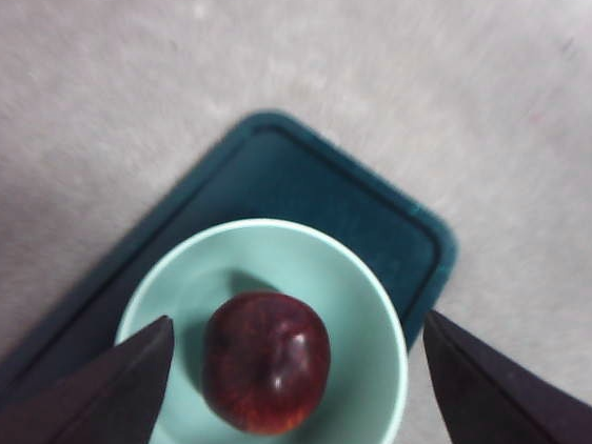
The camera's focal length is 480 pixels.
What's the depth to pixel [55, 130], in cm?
Roughly 29.6 centimetres.
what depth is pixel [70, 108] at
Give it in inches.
Roughly 12.0 inches.
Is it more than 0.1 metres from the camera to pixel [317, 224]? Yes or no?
Yes.
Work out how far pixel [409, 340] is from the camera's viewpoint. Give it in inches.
Roughly 10.8 inches.
